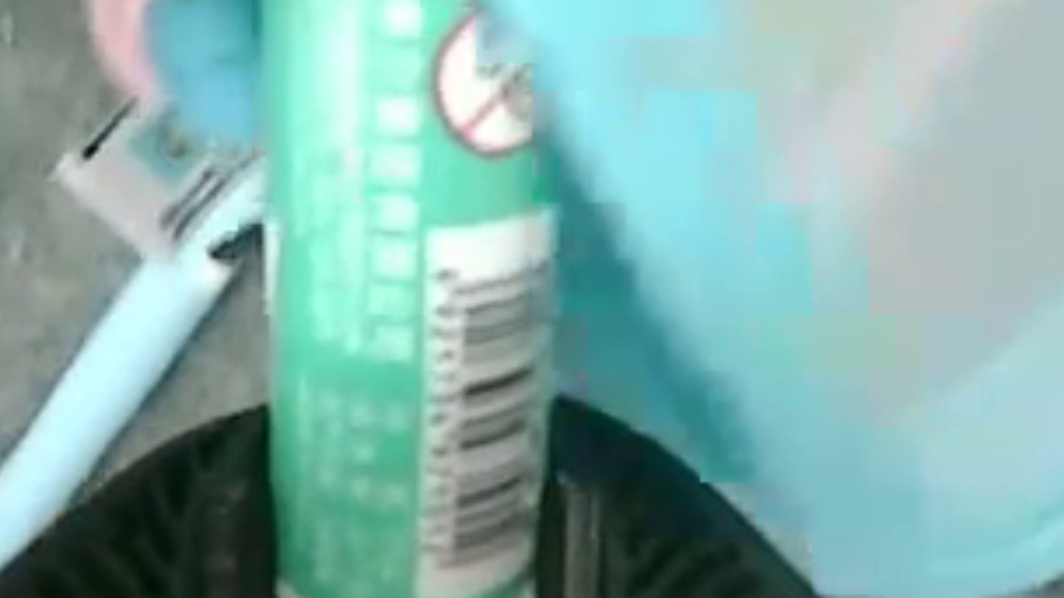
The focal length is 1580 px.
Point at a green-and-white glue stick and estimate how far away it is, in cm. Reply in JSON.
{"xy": [411, 211], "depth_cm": 10.6}
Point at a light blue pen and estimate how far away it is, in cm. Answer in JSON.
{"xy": [145, 326], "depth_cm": 22.4}
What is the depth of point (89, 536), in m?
0.110
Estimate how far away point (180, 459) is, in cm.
12.1
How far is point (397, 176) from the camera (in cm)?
10.6
